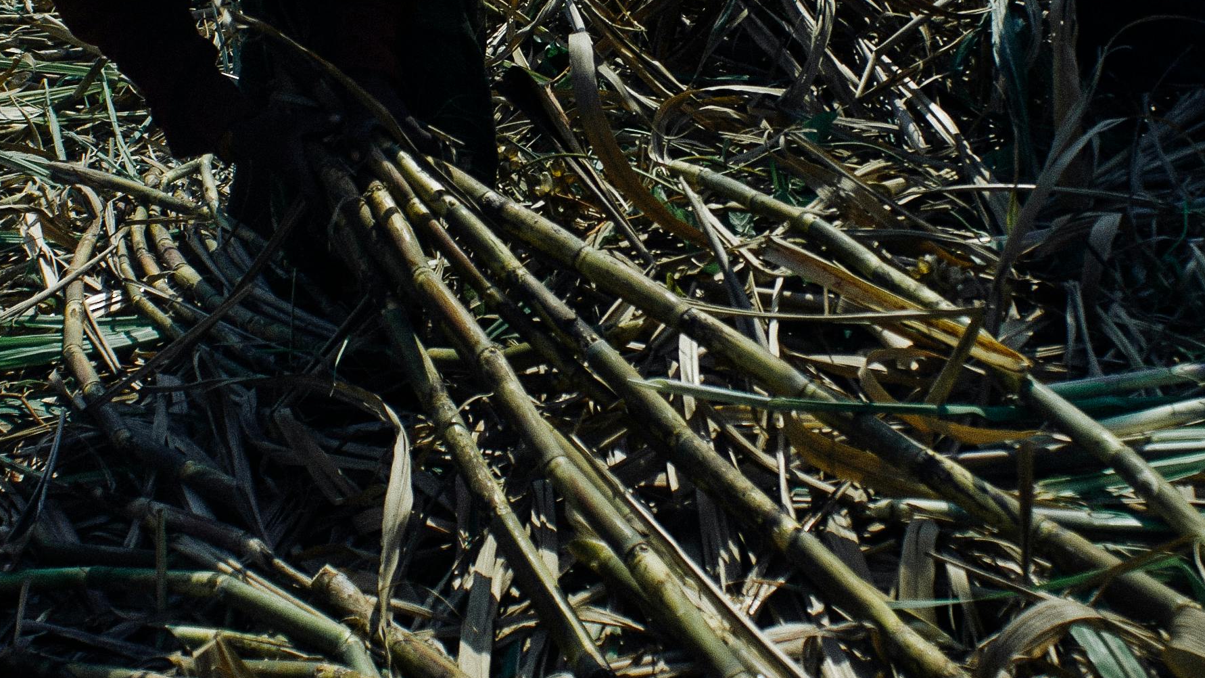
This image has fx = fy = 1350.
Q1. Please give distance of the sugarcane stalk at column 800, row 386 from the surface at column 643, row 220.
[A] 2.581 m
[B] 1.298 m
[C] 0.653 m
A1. C

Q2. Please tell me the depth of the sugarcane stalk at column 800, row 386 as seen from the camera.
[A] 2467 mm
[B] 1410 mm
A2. B

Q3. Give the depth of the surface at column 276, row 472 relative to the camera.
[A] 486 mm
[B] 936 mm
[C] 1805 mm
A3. C

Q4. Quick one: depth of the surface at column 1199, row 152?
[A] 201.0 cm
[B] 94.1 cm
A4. A

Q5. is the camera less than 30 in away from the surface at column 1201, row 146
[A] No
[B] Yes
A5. A

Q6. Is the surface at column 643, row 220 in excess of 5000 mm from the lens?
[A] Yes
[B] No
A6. B

